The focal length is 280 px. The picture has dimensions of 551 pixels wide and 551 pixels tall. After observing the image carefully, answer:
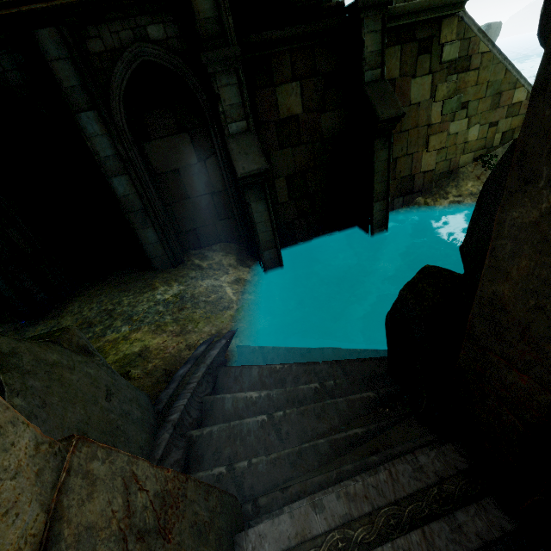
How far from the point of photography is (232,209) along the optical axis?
7793 millimetres

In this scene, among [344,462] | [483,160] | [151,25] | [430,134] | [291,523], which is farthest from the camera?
[483,160]

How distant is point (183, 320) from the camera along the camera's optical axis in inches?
236

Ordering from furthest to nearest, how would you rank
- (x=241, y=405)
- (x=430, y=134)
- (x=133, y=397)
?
(x=430, y=134) → (x=241, y=405) → (x=133, y=397)

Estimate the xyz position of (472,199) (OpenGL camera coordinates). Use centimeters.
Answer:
(616, 239, -862)

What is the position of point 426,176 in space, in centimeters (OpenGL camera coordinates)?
(488, 318, -889)

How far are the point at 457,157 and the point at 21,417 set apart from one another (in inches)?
442

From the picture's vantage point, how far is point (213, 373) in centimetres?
475

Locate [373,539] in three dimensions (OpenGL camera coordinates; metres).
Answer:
(0.59, -1.60, -1.67)

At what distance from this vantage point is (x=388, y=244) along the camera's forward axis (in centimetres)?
827

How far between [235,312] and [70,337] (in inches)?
145

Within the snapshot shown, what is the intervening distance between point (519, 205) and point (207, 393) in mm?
4295

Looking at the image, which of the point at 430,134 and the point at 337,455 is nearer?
the point at 337,455

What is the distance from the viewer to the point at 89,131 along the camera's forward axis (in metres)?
5.57

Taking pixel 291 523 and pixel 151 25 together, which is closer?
pixel 291 523

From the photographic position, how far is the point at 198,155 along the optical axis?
22.6 ft

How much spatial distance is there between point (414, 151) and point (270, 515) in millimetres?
9395

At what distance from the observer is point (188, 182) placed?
7.14 metres

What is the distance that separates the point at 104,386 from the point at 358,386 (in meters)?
3.07

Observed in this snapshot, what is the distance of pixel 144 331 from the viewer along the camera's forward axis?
18.3 feet

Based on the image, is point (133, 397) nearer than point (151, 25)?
Yes

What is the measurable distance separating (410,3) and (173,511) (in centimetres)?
928

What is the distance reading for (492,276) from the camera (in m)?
1.33
